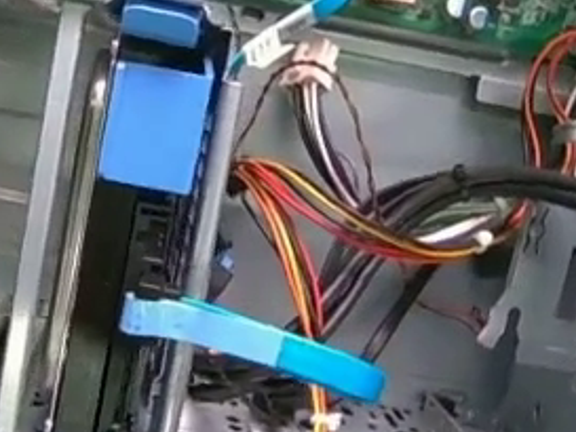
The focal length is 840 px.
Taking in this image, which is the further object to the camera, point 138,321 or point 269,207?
point 269,207

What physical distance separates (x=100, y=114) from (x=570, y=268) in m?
0.19

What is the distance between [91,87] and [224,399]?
0.14 metres

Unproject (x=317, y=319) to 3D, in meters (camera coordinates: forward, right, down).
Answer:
(0.285, 0.009, 0.034)

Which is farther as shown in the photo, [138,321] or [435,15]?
[435,15]

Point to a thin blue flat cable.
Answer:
(264,342)

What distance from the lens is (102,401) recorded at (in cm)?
19.3

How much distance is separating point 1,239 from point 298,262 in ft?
0.42

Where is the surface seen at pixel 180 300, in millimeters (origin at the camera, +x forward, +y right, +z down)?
(183, -24, 19)

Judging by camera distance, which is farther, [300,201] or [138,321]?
[300,201]

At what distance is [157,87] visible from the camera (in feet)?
0.58

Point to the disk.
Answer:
[87, 287]

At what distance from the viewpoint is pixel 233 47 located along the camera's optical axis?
0.19m

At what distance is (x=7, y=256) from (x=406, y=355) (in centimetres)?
17.2

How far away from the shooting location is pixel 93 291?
188mm

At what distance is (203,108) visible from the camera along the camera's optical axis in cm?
18.1

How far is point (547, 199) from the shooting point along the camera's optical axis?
0.930 ft

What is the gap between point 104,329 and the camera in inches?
7.46

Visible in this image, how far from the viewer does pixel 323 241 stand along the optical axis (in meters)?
0.32
